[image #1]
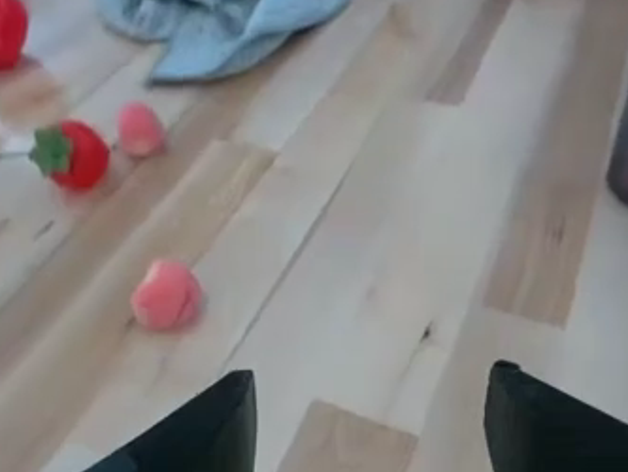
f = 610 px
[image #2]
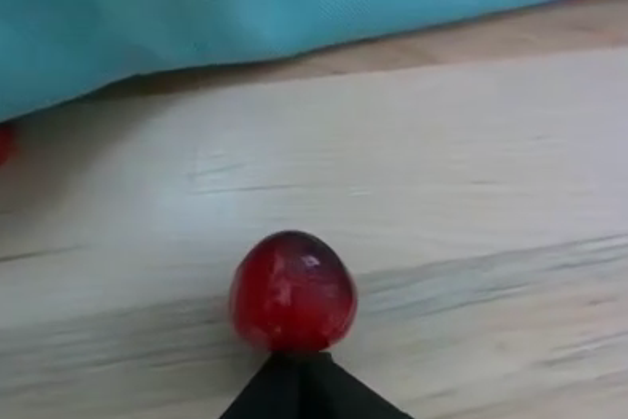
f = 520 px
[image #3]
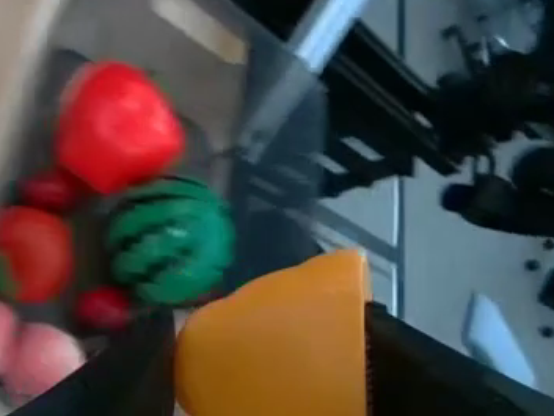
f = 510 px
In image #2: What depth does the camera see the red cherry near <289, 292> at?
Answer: 10.0 centimeters
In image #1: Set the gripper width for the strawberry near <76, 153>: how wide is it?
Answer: 4.0 centimeters
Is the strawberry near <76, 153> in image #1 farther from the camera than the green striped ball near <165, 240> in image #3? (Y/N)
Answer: Y
